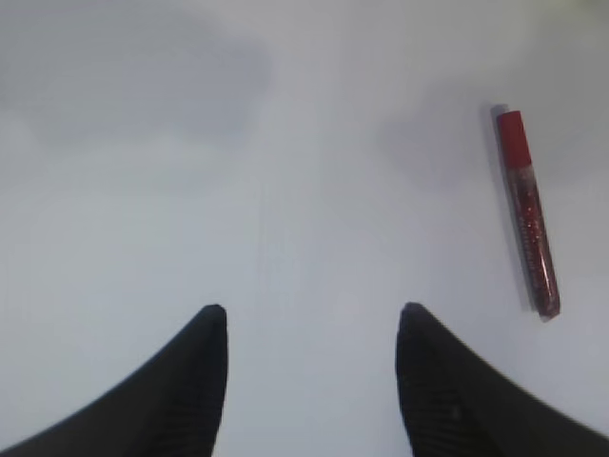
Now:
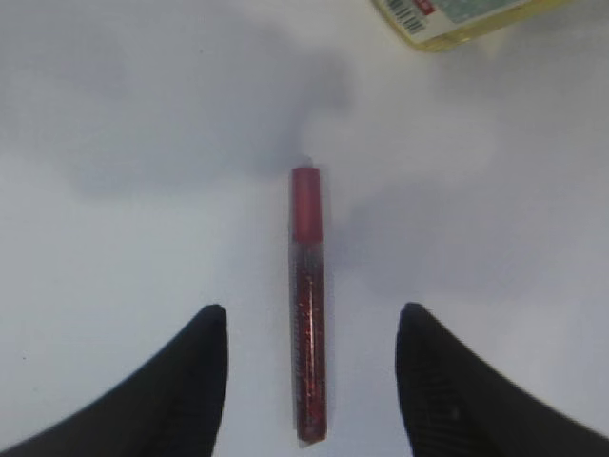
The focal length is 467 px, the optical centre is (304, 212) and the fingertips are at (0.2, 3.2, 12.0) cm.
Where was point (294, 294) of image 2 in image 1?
[517, 209]
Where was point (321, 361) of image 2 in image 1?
[547, 254]
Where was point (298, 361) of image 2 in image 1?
[530, 259]
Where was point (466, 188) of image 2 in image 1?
out of view
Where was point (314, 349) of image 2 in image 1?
[543, 247]
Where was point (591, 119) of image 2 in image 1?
out of view
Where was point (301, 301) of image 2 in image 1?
[525, 214]
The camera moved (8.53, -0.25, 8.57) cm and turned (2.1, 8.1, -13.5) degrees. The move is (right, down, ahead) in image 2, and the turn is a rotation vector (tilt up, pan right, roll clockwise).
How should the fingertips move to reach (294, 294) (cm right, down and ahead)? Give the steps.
Same point in image 1: (517, 209)
Lens distortion: small
Without the rotation = (517, 209) rotated by (-2.1, -8.1, 13.5) degrees = (436, 266)
Shift in x = 436 − 294 = 142 px
Pixels from centre = 436 − 304 = 132 px
Depth = (focal length × move right − pixels from centre × move ahead) / shift = (467 × 8.53 − 132 × 8.57) / 142 = (3983.51 − 1131.24) / 142 = 2852.27 / 142 = 20.1 cm
Right of the camera = (x − centre x) × depth / focal length = (294 − 304) × 20.1 / 467 = -0.4 cm
Down from the camera = (y − centre y) × depth / focal length = (294 − 212) × 20.1 / 467 = 3.5 cm
From the fingertips = (right, down, depth) − fingertips = (-0.4, 3.5, 20.1) − (0.2, 3.2, 12.0) = (-0.6, 0.3, 8.1) cm
Would closing now pinch that exact spot? no
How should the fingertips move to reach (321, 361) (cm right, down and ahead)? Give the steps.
Same point in image 1: (547, 254)
Lens distortion: small
Without the rotation = (547, 254) rotated by (-2.1, -8.1, 13.5) degrees = (453, 314)
Shift in x = 453 − 321 = 132 px
Pixels from centre = 453 − 304 = 149 px
Depth = (focal length × move right − pixels from centre × move ahead) / shift = (467 × 8.53 − 149 × 8.57) / 132 = (3983.51 − 1276.93) / 132 = 2706.58 / 132 = 20.5 cm
Right of the camera = (x − centre x) × depth / focal length = (321 − 304) × 20.5 / 467 = 0.7 cm
Down from the camera = (y − centre y) × depth / focal length = (361 − 212) × 20.5 / 467 = 6.5 cm
From the fingertips = (right, down, depth) − fingertips = (0.7, 6.5, 20.5) − (0.2, 3.2, 12.0) = (0.5, 3.3, 8.5) cm
Would closing now pinch that exact spot? no
